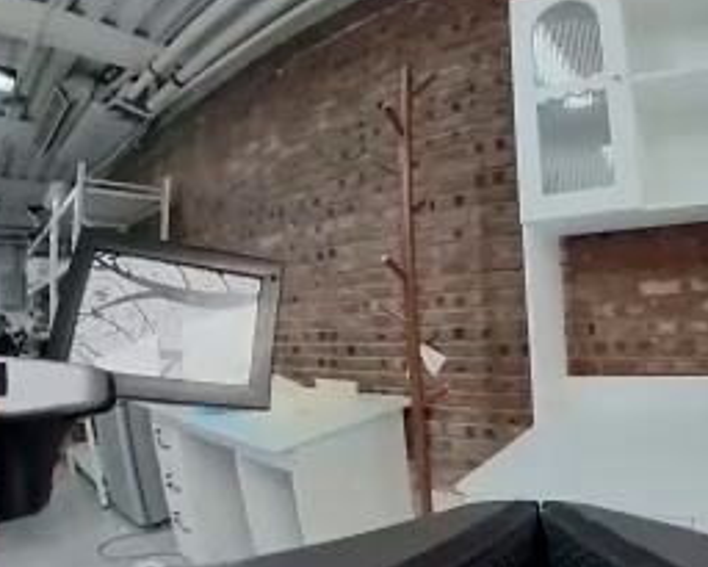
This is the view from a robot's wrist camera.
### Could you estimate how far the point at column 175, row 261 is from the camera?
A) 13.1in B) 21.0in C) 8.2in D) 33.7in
A) 13.1in

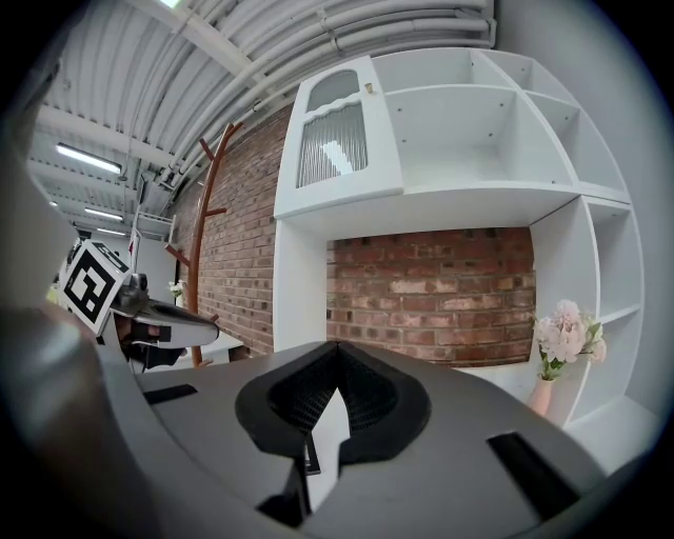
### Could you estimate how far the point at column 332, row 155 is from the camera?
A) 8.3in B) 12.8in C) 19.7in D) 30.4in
B) 12.8in

